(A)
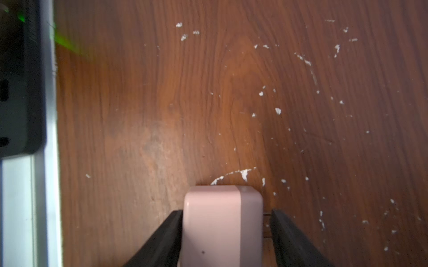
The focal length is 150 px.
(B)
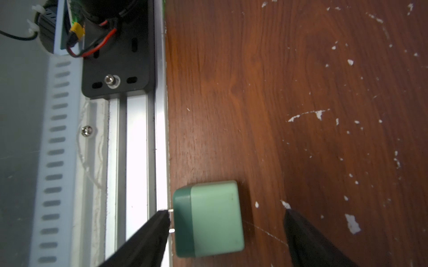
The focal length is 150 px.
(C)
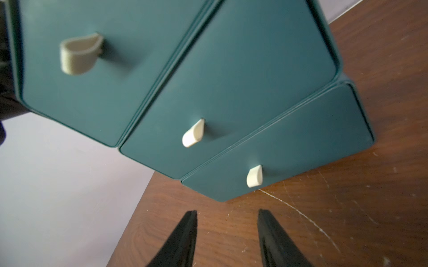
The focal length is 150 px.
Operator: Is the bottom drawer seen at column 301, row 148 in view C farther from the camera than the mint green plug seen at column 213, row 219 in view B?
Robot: yes
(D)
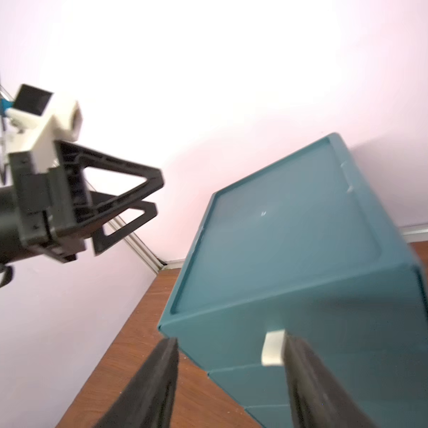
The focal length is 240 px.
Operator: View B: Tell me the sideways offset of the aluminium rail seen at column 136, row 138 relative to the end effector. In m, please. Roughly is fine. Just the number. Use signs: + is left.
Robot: 0.08
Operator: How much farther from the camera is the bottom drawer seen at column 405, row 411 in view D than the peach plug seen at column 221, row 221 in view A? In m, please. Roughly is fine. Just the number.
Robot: 0.12
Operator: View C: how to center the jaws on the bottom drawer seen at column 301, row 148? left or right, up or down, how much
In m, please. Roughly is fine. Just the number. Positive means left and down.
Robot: -0.06, -0.02
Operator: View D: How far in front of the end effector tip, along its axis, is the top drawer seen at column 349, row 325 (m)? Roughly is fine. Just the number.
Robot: 0.04
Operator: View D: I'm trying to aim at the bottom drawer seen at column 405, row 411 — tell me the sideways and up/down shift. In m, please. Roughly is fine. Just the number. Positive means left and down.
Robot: -0.15, 0.13
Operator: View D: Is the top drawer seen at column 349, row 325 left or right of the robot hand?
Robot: right
